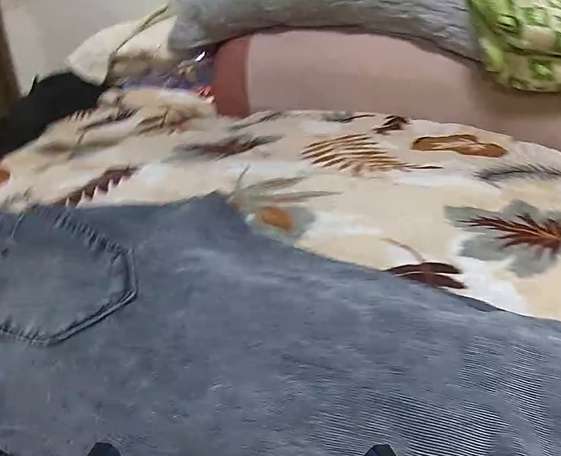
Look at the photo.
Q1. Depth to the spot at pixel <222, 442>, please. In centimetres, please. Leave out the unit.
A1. 14.6

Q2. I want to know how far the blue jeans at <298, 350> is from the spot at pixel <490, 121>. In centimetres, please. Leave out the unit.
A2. 61.8

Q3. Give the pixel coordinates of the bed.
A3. <529, 191>

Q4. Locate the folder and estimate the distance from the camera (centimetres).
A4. Not found.

